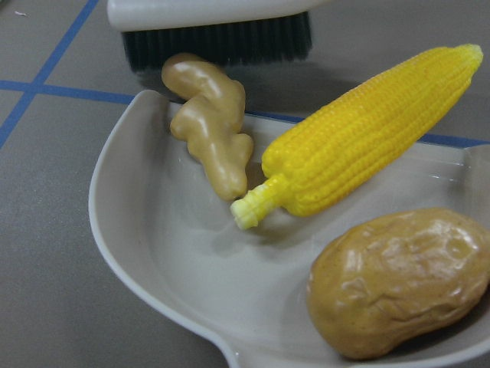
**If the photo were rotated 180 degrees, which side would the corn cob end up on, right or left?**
left

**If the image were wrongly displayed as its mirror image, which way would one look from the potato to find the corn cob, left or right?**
right

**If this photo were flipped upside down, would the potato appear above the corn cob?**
yes

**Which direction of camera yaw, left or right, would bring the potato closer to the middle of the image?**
right

